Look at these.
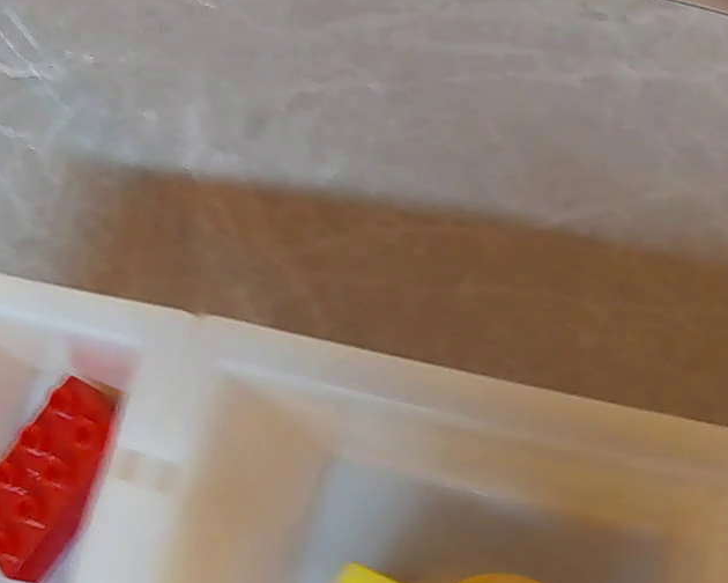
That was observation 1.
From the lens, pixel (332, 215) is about 0.262 m away.
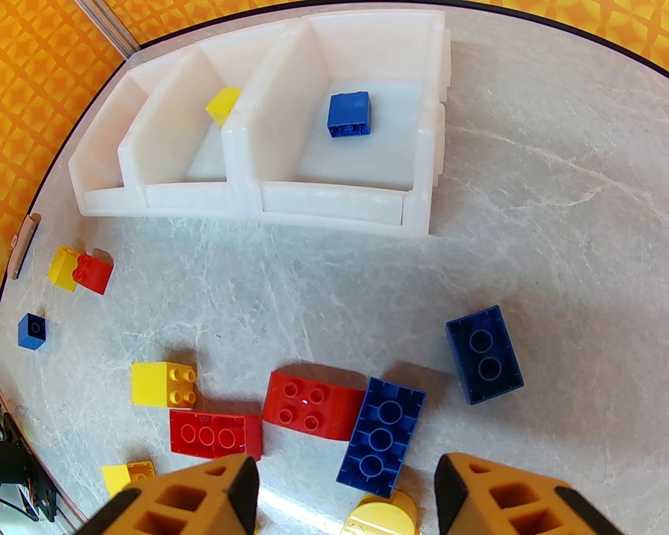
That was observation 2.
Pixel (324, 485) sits 0.195 m from the camera.
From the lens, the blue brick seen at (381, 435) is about 0.179 m away.
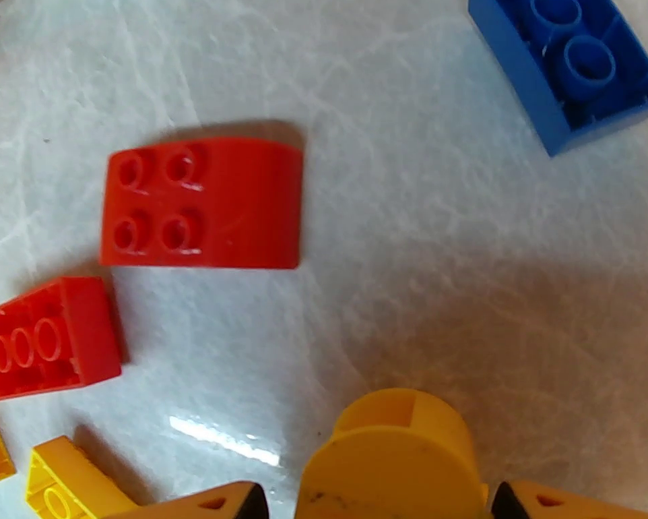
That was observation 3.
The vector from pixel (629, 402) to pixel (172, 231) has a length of 0.128 m.
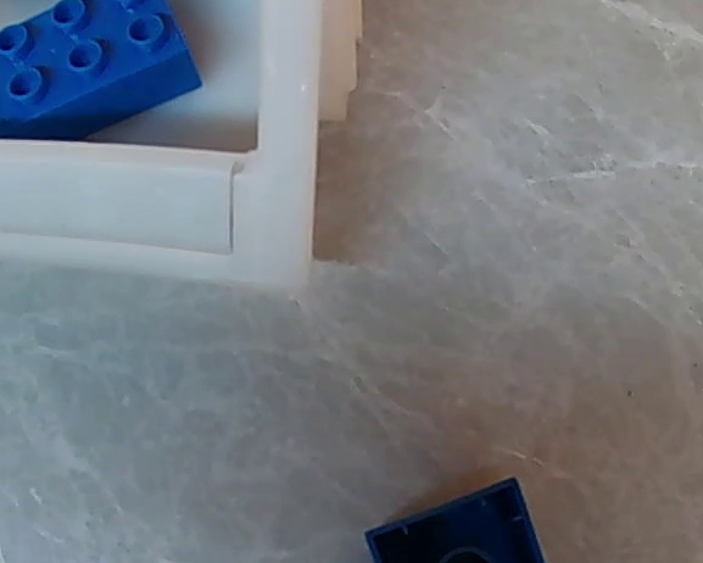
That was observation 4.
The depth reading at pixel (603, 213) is 0.196 m.
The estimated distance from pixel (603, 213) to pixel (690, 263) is 0.025 m.
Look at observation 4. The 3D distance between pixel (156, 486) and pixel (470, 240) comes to 0.093 m.
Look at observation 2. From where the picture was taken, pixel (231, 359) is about 0.235 m away.
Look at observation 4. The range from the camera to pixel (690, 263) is 0.192 m.
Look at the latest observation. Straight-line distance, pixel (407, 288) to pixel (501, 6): 0.088 m.
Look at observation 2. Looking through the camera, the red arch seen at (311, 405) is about 0.194 m away.
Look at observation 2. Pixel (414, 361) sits 0.205 m from the camera.
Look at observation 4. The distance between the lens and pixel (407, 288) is 0.191 m.
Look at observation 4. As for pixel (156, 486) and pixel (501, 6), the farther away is pixel (501, 6).
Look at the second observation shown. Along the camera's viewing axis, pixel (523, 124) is 0.233 m out.
